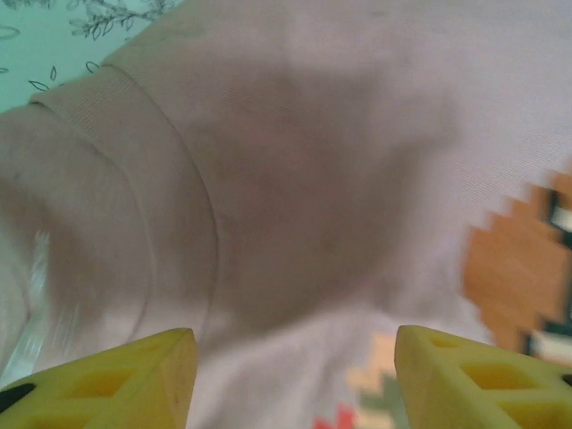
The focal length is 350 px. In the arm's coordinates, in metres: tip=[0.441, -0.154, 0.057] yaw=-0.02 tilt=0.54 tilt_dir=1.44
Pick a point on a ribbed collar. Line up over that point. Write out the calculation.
Ribbed collar: pixel (98, 98)
Where the gripper would land: (288, 316)
Gap right in the image: about -0.070 m
Gap up in the image: about 0.081 m
Image right, in the arm's axes = (cos(yaw), sin(yaw)) = (cos(-0.02), sin(-0.02)) = (1.000, -0.020)
Image up, in the arm's axes = (-sin(yaw), cos(yaw)) = (0.020, 1.000)
Move = gap right * image right + gap up * image up = -0.070 * (1.000, -0.020) + 0.081 * (0.020, 1.000) = (-0.068, 0.082) m
Target = tip + move = (0.441, -0.154) + (-0.068, 0.082) = (0.373, -0.072) m
Length of the move = sqrt((-0.068)^2 + 0.082^2) = 0.107 m
Lined up before moving (within 0.02 m)? 0.107 >= 0.02, so no
